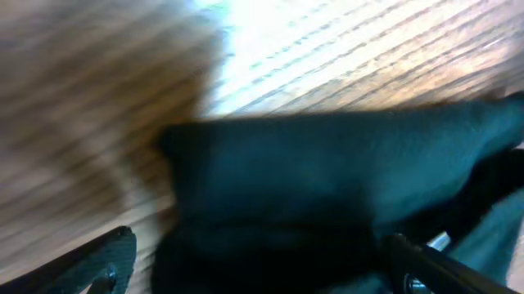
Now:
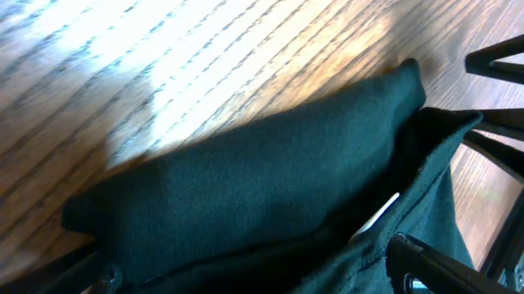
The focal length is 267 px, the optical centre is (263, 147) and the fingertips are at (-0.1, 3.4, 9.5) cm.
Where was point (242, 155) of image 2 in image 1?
[319, 143]
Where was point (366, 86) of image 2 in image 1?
[463, 109]
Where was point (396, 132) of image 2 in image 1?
[477, 165]
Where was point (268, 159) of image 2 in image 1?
[341, 154]
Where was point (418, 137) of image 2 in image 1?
[498, 177]
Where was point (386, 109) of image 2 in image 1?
[477, 139]
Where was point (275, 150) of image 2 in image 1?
[351, 148]
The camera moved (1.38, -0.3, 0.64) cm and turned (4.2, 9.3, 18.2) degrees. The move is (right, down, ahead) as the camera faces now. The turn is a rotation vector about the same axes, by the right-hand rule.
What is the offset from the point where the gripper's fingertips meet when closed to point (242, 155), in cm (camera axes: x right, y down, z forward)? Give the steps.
In image 1: (319, 143)
Lens distortion: small
Corrected for the turn = (319, 143) rotated by (-4.2, -9.3, -18.2) degrees = (275, 152)
Disparity in x = 275 − 242 = 33 px
Pixels from centre = 275 − 263 = 12 px
Depth = (focal length × move right − pixels from centre × move ahead) / disparity = (267 × 1.38 − 12 × 0.64) / 33 = (368.46 − 7.68) / 33 = 360.78 / 33 = 10.9 cm
Right of the camera = (x − centre x) × depth / focal length = (242 − 263) × 10.9 / 267 = -0.9 cm
Down from the camera = (y − centre y) × depth / focal length = (155 − 147) × 10.9 / 267 = 0.3 cm
Offset = (right, down, depth) − fingertips = (-0.9, 0.3, 10.9) − (-0.1, 3.4, 9.5) = (-0.8, -3.1, 1.4) cm
Would closing now pinch that exact spot? no
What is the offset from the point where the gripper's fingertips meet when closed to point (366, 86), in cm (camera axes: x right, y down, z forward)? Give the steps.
In image 1: (463, 109)
Lens distortion: small, but the shift is too small to rely on once the turn is undone
Depth by eye ≈ 14.0 cm
Right of the camera = (x − centre x) × depth / focal length = (366 − 263) × 14.0 / 267 = 5.4 cm
Down from the camera = (y − centre y) × depth / focal length = (86 − 147) × 14.0 / 267 = -3.2 cm
Offset = (right, down, depth) − fingertips = (5.4, -3.2, 14.0) − (-0.1, 3.4, 9.5) = (5.5, -6.6, 4.5) cm
Would closing now pinch that exact spot? no
